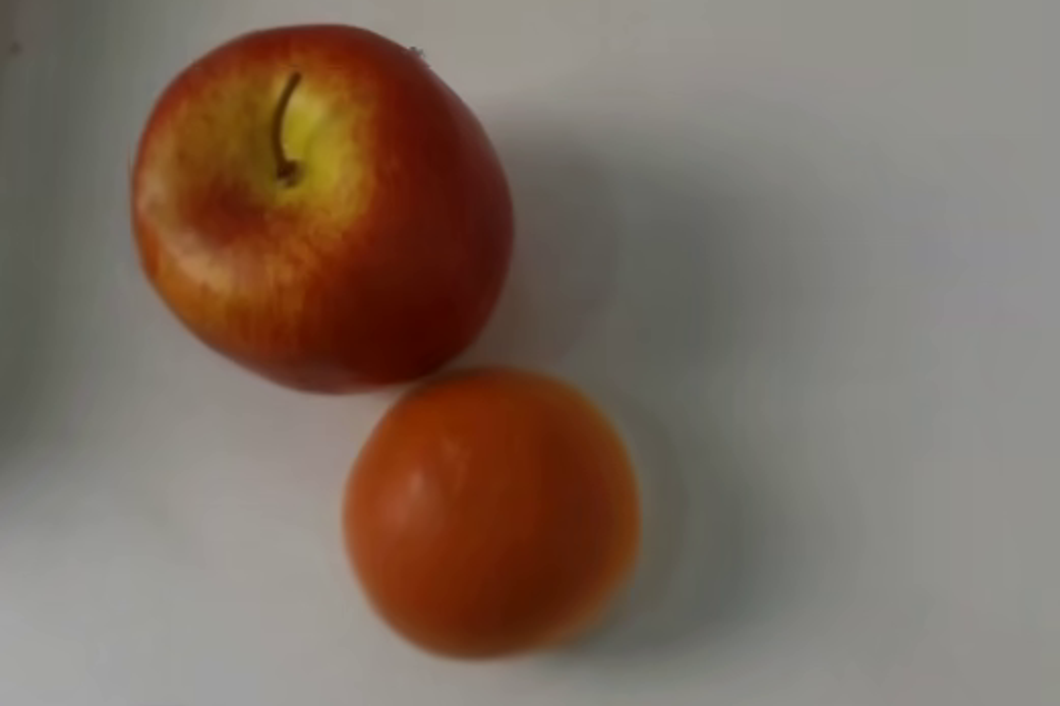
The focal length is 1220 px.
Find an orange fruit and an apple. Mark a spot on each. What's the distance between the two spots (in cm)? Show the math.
Orange fruit: pixel (491, 501), depth: about 24.8 cm
Apple: pixel (322, 196), depth: about 24.6 cm
Offset across the image: about 7.0 cm
Depth offset = 24.8 - 24.6 = 0.2 cm
Total distance = sqrt(offset across the image^2 + depth offset^2) = sqrt(7.0^2 + 0.2^2) = 7.0 cm
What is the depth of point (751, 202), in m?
0.308
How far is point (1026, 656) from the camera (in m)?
0.285
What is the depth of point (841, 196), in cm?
30.6
